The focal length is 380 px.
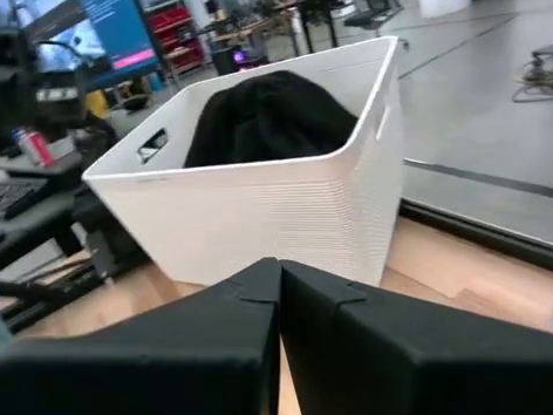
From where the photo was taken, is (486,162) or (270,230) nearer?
(270,230)

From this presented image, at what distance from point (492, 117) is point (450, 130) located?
0.304 metres

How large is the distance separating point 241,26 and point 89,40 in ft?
14.756

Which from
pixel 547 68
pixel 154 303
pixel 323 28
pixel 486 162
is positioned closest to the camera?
pixel 154 303

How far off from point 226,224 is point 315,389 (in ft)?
1.188

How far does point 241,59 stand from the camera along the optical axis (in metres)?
5.188

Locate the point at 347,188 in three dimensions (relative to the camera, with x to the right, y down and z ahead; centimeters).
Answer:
(6.2, -1.7, 34.8)

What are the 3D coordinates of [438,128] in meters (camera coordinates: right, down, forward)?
(1.201, -0.589, 2.960)

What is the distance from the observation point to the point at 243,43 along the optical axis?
5118mm

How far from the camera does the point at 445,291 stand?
45.0cm

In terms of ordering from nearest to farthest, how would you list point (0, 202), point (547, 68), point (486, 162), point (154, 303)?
1. point (154, 303)
2. point (0, 202)
3. point (486, 162)
4. point (547, 68)

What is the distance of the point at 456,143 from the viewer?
268.8cm

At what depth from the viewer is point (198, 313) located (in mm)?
61

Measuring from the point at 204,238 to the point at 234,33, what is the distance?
16.939 feet

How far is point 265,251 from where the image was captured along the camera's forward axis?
44.9 centimetres

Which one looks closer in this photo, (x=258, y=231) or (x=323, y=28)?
(x=258, y=231)

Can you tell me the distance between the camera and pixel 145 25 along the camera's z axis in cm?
85.6

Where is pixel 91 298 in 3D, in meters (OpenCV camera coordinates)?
(-0.318, 0.156, 0.628)

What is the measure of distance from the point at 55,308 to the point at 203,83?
18.46 inches

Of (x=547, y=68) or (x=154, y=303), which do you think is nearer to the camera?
(x=154, y=303)

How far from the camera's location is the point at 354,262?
411 millimetres

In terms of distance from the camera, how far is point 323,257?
419 mm

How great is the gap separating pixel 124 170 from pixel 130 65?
1.729 feet
